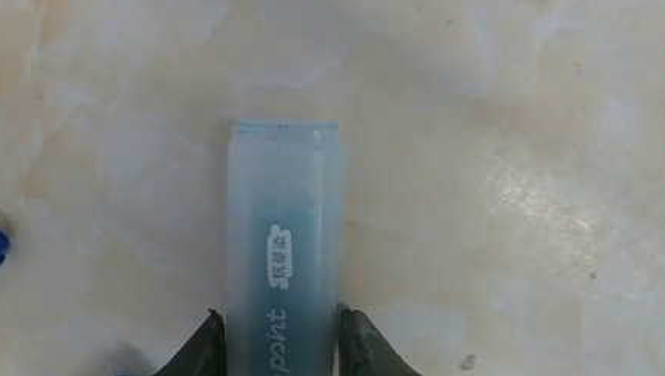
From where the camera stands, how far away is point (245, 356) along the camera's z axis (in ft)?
0.460

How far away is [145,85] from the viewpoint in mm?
145

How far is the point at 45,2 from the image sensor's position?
0.144 m

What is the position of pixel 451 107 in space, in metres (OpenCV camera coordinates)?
(0.024, -0.016, 0.140)

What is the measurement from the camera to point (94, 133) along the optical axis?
148mm

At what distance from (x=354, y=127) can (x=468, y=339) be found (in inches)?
2.11

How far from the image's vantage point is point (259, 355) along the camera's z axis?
13.9cm

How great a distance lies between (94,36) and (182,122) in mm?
26

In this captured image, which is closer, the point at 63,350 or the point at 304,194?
the point at 304,194

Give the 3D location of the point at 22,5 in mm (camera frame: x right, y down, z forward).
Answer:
(-68, -40, 145)

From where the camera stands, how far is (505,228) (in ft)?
0.472

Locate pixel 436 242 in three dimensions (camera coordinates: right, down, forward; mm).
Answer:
(22, 12, 146)

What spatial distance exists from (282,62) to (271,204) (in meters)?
0.030

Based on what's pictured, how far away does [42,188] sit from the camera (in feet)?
0.498

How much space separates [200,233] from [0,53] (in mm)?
60

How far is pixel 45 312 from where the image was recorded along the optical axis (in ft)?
0.517

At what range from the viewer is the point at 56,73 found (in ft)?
0.481

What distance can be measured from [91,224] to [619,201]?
0.381 ft

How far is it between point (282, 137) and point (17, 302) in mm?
81
